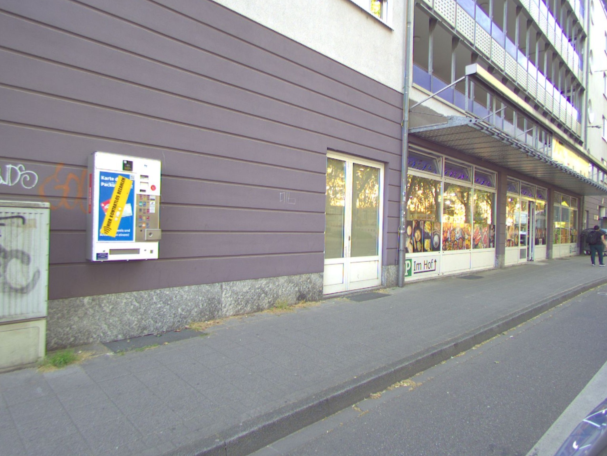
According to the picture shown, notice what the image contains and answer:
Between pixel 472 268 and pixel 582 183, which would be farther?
pixel 582 183

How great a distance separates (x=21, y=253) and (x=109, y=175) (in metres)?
1.03

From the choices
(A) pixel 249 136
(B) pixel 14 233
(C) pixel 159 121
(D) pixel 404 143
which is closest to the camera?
(B) pixel 14 233

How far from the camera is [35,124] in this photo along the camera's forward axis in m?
3.48

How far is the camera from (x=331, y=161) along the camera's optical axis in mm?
6898

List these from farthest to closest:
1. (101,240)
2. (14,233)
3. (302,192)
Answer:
1. (302,192)
2. (101,240)
3. (14,233)

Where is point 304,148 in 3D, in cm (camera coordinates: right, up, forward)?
(1, 120, 619)

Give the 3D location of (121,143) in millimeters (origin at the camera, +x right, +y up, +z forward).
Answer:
(-1939, 866, 4080)

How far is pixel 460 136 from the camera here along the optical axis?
8.95 metres

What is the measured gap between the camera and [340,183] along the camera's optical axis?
7163 millimetres

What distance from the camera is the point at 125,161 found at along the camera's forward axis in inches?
150

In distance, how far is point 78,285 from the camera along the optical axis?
12.4 feet

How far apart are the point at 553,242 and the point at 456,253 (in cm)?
953

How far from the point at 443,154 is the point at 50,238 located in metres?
9.00

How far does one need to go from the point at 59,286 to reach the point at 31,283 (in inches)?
18.1

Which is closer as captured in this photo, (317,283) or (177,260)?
(177,260)

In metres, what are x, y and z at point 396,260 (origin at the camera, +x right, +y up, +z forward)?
(1.90, -0.65, 8.24)

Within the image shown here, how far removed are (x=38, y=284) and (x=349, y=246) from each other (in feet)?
16.7

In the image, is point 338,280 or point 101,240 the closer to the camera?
point 101,240

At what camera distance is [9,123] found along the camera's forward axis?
3365 mm

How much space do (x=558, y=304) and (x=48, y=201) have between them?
8.87 metres

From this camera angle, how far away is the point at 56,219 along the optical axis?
3.65m

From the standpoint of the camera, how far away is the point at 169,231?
454 centimetres
